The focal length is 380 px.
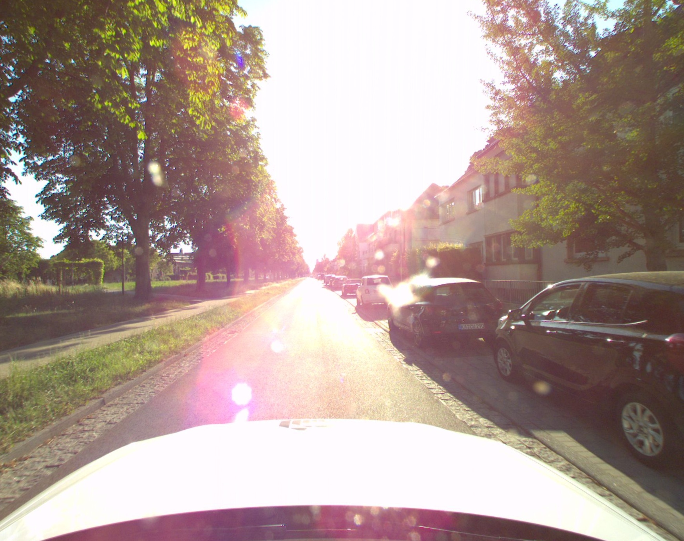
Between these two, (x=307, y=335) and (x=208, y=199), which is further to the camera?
(x=208, y=199)

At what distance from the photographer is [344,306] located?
1896 cm

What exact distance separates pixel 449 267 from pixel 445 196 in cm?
961

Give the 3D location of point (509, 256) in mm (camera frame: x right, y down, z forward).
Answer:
(7377, -609, 17784)

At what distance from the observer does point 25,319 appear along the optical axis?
32.7 feet

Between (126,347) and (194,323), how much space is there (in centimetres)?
397

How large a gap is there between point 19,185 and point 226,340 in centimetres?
707

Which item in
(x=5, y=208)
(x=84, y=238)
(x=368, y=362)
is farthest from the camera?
(x=84, y=238)

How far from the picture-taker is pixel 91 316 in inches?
446

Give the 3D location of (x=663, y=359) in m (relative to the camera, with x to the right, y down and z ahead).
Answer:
(2.37, 0.66, 3.07)

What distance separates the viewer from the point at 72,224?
18.1 metres

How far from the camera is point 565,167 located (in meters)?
7.70

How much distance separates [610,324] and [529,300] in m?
1.43

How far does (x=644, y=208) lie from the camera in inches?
317

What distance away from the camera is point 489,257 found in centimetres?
1968

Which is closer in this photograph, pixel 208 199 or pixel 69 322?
pixel 69 322

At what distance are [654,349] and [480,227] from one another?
19914 millimetres

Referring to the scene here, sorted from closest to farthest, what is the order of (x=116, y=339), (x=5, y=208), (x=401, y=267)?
(x=116, y=339), (x=5, y=208), (x=401, y=267)

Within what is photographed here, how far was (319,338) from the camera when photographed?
9.47 metres

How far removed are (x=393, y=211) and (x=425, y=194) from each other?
16.6ft

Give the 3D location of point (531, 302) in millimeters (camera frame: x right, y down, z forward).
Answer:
(2390, 412, 5111)

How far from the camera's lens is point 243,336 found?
10.1 m

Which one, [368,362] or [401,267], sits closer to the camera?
[368,362]
